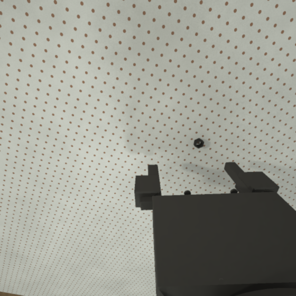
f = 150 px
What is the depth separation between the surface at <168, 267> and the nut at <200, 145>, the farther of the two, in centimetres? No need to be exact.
11

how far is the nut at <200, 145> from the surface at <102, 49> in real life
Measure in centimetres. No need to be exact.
13

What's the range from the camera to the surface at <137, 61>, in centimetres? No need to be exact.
13

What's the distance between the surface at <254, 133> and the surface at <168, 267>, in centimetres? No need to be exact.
16

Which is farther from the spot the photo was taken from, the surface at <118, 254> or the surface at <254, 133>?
surface at <118, 254>

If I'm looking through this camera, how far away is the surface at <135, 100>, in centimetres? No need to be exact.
15

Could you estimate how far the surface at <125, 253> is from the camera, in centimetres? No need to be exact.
28

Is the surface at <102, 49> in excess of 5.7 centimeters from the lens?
yes

